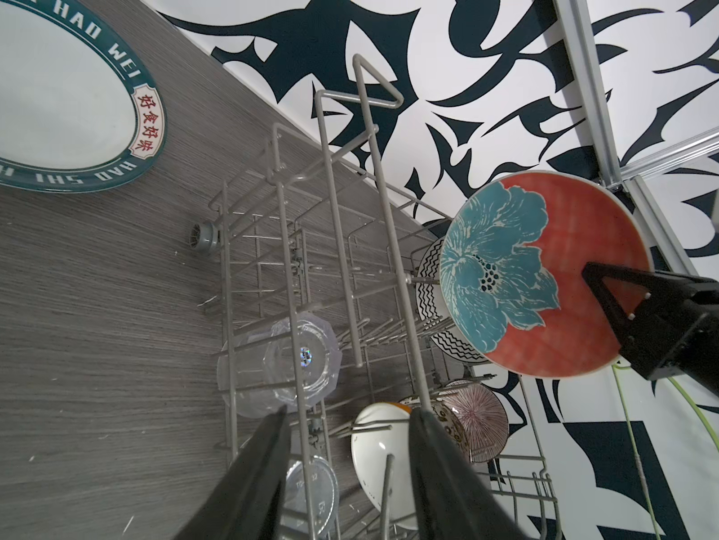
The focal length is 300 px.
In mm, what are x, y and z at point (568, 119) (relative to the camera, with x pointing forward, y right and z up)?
(619, 417, 284)

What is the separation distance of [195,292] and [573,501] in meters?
0.81

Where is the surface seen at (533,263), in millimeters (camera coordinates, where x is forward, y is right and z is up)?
(370, 206, 8)

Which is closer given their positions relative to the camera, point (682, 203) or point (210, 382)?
point (210, 382)

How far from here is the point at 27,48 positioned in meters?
0.24

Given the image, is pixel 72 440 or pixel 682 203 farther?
pixel 682 203

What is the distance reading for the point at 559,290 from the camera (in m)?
0.35

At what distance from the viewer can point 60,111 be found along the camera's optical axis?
0.830 ft

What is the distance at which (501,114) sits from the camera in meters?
0.59

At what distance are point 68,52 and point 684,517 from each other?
106.4 centimetres

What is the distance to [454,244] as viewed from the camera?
1.343ft

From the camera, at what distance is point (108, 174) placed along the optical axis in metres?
0.26

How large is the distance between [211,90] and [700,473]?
0.98 m

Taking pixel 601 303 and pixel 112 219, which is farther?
pixel 601 303

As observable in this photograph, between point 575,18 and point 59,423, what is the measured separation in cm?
71.5

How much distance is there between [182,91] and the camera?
0.36 metres

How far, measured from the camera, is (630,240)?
299 millimetres
